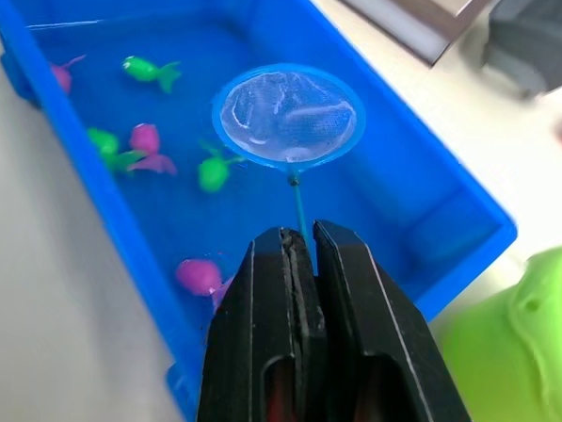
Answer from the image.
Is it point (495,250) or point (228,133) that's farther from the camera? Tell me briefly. Point (495,250).
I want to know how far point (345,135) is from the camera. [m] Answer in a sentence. The depth is 0.182 metres.
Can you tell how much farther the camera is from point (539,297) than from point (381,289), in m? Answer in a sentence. My estimate is 0.102 metres.
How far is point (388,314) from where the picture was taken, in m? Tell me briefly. Somewhere near 0.062 metres.
